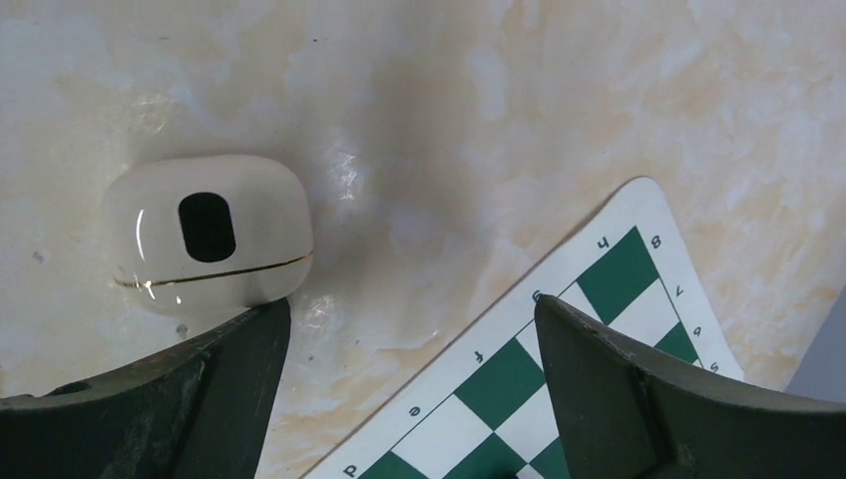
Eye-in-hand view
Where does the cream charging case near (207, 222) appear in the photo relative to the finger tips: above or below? above
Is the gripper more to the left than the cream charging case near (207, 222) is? no
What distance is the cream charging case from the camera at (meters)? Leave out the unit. 0.115
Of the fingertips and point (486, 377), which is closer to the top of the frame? the fingertips
